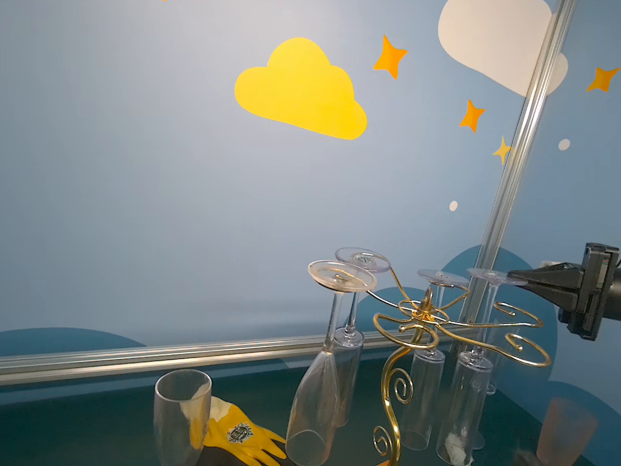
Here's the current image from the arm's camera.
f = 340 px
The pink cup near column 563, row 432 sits 56 centimeters from the camera.
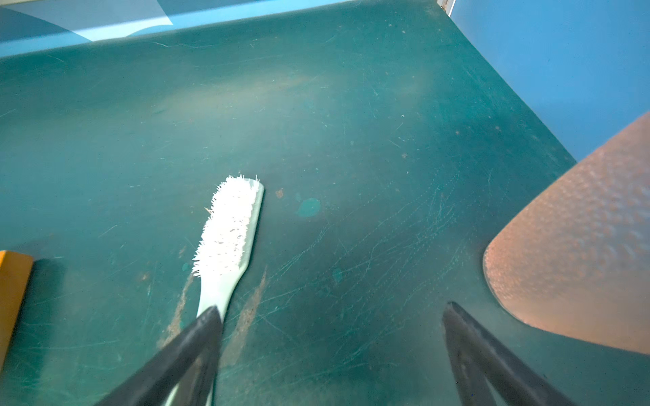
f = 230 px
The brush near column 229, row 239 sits 17 centimeters from the camera.
